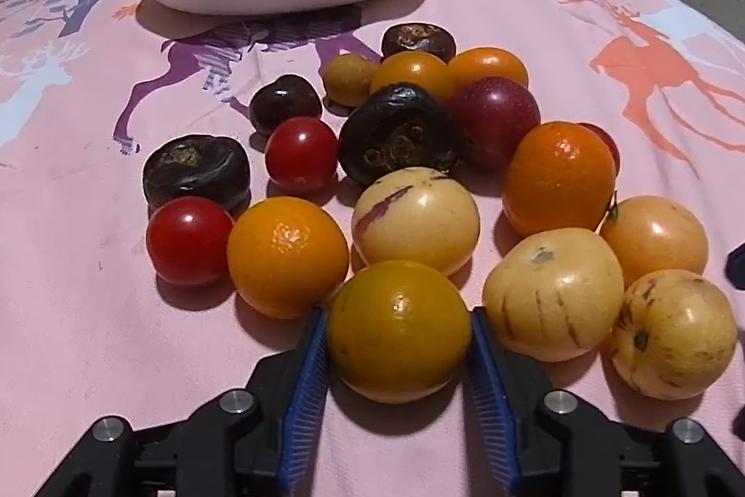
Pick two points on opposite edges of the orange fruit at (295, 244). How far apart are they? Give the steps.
Real size: about 3.4 cm
Opposite edges: (242, 298), (327, 213)
Size in pixels = sqrt((327 - 242)^2 + (298 - 213)^2) = 120 px
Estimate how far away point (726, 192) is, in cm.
17.9
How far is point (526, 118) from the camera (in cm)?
16.0
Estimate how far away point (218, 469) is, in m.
0.056
